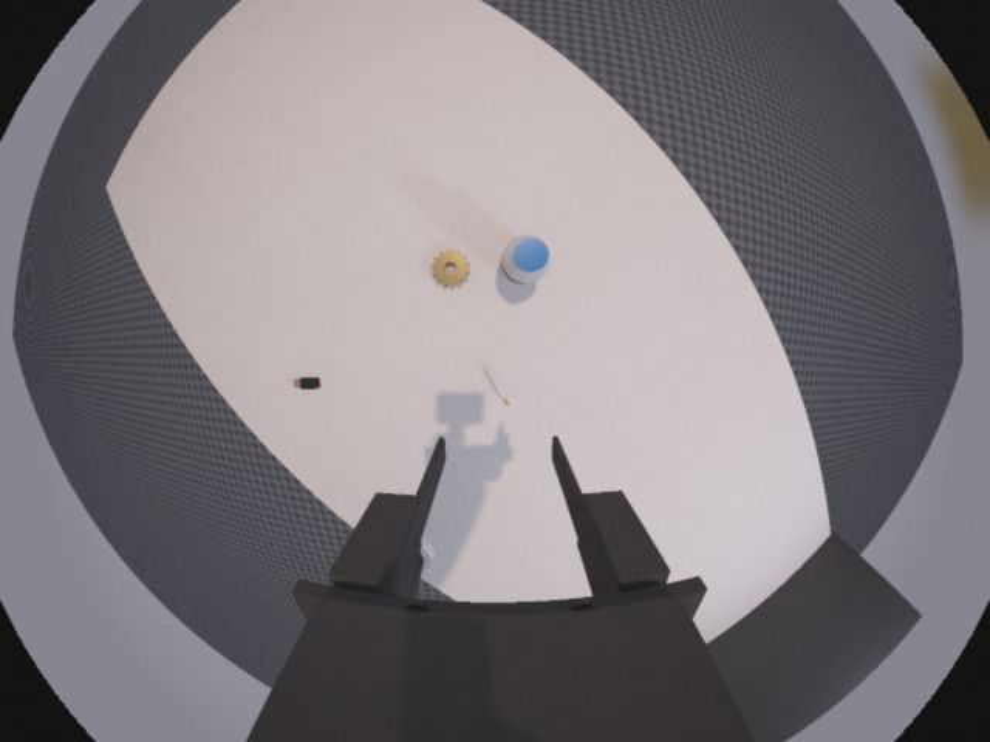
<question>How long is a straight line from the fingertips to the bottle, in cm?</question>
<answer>17.6 cm</answer>
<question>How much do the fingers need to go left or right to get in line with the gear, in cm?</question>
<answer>6.0 cm to the left</answer>
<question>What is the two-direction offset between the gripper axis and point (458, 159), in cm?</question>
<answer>4.7 cm to the left, then 24.7 cm up</answer>
